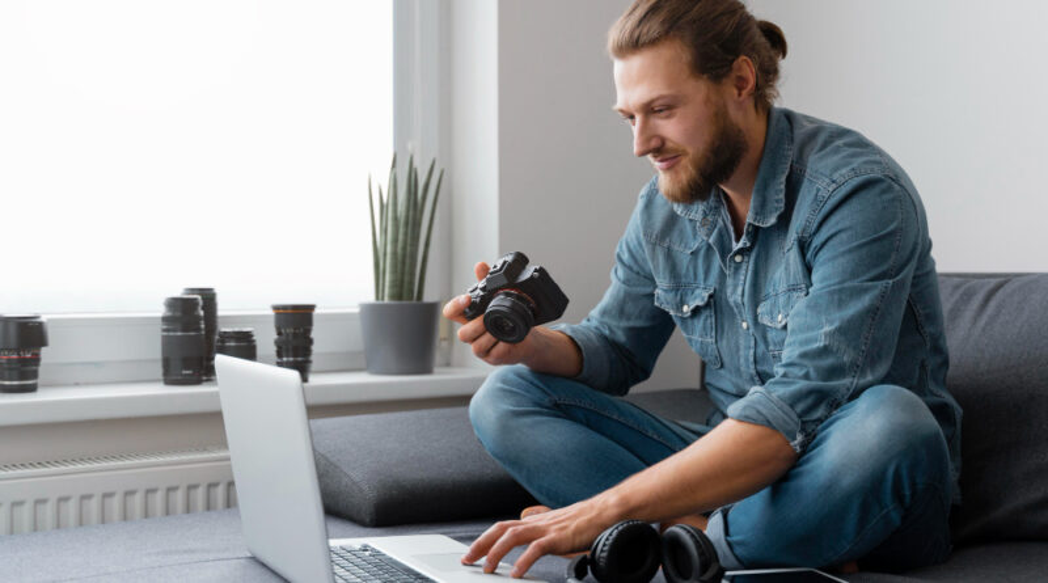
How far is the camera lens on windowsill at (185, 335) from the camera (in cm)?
216.6
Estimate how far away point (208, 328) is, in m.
2.234
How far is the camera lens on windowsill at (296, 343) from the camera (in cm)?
226.6
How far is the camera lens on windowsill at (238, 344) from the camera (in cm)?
220.5
